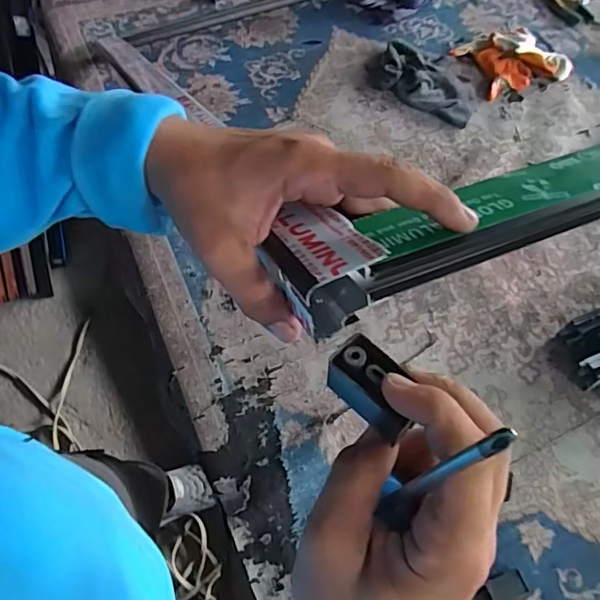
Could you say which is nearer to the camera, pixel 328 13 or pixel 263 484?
pixel 263 484

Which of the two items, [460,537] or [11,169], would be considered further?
[11,169]

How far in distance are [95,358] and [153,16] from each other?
91.0 centimetres

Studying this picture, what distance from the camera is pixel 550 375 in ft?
2.239

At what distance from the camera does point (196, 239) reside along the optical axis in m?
0.244

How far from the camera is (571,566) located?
0.567 metres

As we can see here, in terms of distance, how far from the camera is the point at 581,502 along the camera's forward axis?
0.605 meters

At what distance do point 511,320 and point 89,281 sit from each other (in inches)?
53.26

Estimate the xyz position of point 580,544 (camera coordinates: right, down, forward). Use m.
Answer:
(0.315, 0.274, 0.581)

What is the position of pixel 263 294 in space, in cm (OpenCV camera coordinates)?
(-1.7, -0.2, 24.6)

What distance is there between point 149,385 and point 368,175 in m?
1.320

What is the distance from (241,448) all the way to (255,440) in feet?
0.061

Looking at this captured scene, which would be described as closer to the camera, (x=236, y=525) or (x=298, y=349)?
(x=236, y=525)

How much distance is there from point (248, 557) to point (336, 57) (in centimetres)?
90.1

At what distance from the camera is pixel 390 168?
0.759 feet

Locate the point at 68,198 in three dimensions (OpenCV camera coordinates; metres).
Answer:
(-0.126, -0.055, 0.281)

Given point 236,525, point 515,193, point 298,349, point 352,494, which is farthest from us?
point 298,349

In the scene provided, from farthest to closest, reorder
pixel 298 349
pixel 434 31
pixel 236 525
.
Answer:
pixel 434 31, pixel 298 349, pixel 236 525

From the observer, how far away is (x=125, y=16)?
103.0 centimetres

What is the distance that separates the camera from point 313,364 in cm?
67.1

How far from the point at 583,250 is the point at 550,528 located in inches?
16.57

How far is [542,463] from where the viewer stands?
24.57 inches

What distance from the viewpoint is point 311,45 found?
1032 millimetres
